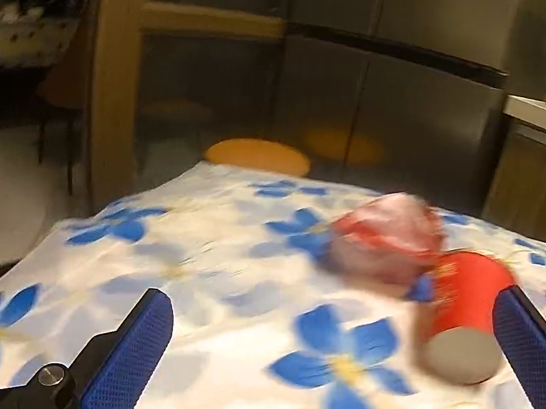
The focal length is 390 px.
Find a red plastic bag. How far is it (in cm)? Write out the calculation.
Position in the image: (391, 240)
Endpoints: (333, 222), (440, 250)
Apparent span = √((440 - 333)² + (250 - 222)²) = 111 px
Physical span ≈ 8.7 cm
Distance from the camera = focal length × physical span / apparent span = 390 × 8.7 / 111 = 30.6 cm
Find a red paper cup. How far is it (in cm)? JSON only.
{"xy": [461, 347], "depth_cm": 21.2}
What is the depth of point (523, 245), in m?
0.474
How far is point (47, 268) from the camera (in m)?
0.224
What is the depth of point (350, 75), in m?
1.053
